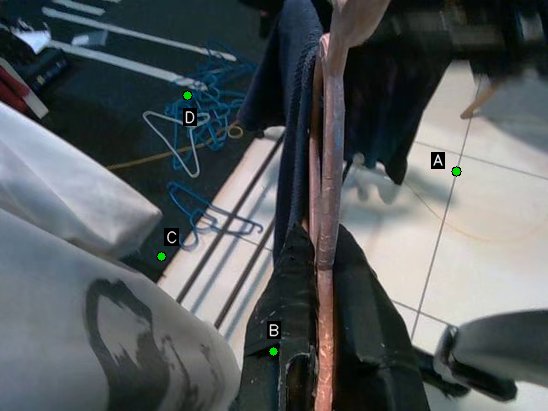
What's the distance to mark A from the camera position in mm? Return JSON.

{"result_mm": 1100}

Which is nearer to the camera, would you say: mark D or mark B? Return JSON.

{"result": "mark B"}

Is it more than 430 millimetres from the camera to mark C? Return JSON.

{"result": true}

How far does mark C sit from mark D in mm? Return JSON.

{"result_mm": 634}

